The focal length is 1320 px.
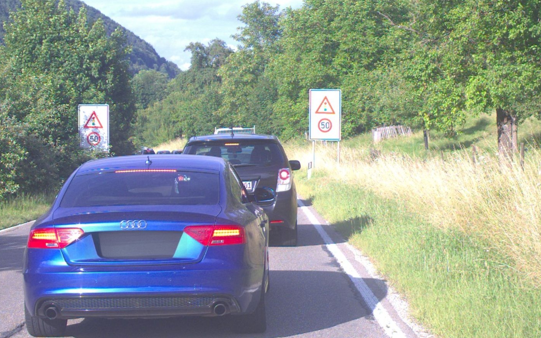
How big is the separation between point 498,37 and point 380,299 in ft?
45.6

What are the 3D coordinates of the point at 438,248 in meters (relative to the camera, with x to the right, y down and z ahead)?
(1.95, 0.92, 15.31)

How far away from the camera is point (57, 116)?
2034 inches

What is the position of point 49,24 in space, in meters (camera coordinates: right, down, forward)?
(-9.96, -6.48, 59.60)

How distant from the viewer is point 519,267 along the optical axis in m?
13.7

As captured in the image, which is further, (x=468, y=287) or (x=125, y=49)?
(x=125, y=49)

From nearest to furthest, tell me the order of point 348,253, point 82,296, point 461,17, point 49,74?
point 82,296 → point 348,253 → point 461,17 → point 49,74

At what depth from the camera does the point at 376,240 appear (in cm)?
1861

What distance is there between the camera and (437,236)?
16.1 meters

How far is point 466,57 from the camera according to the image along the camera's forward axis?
29.4m

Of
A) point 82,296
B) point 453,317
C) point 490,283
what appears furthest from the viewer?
point 490,283

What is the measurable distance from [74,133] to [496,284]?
43687mm

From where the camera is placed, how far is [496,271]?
13.0 meters

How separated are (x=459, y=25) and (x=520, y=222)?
38.5 ft

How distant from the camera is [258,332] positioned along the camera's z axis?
9.85 meters

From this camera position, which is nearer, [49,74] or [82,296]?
[82,296]

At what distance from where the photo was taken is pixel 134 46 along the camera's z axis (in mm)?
62835

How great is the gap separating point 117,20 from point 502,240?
48.3 m

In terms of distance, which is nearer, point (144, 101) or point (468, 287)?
point (468, 287)

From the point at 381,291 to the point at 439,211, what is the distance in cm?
635

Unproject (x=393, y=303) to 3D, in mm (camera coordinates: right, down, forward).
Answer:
(1134, 1237, 12193)

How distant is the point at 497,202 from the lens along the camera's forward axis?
17.5 m

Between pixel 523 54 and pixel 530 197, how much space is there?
33.3ft
